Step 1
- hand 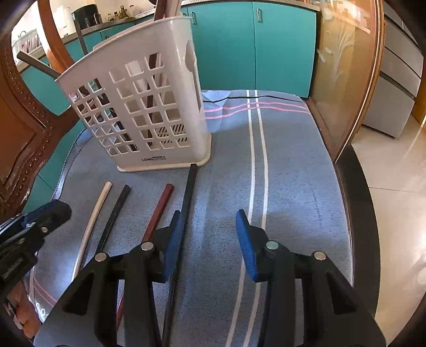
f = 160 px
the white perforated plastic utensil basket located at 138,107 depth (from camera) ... 5.2 inches
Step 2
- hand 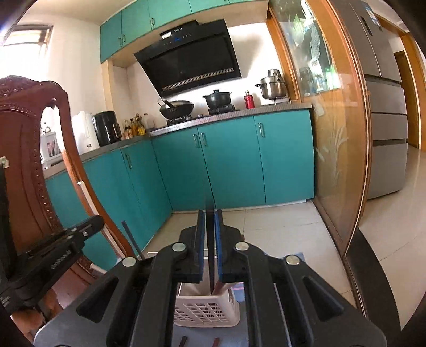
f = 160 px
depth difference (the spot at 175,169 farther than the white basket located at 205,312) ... 45.6 inches
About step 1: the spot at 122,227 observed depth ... 6.1 inches
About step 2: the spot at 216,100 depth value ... 50.8 inches
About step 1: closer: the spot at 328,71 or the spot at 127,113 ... the spot at 127,113
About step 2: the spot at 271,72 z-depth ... 47.6 inches
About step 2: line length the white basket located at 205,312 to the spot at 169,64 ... 67.2 inches
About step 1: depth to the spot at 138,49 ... 3.4 inches
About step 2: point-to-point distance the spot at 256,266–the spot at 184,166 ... 50.4 inches
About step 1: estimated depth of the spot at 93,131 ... 6.0 inches
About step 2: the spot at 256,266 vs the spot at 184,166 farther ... the spot at 184,166
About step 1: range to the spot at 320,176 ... 5.7 inches
